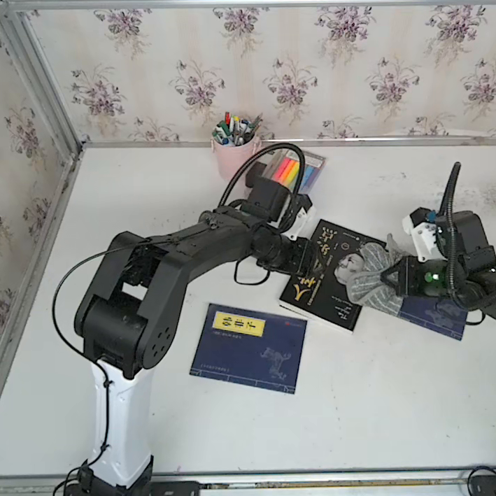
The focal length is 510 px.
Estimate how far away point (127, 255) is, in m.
0.556
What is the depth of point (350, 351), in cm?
90.3
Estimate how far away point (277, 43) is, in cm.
109.8
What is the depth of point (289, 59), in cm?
113.0
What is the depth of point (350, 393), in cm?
86.3
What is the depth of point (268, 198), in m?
0.821
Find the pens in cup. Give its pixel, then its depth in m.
(232, 131), 1.123 m
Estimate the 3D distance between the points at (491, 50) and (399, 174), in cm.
33.4
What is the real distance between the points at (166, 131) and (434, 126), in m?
0.665
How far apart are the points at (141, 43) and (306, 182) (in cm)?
46.2
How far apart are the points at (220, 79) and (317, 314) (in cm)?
56.8
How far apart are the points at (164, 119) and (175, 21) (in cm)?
26.2
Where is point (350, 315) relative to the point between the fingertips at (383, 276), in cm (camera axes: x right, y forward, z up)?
-5.8, 2.4, -7.6
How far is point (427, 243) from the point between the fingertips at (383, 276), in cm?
11.1
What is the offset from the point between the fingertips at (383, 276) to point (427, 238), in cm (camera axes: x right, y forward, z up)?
6.2, -6.2, 7.4
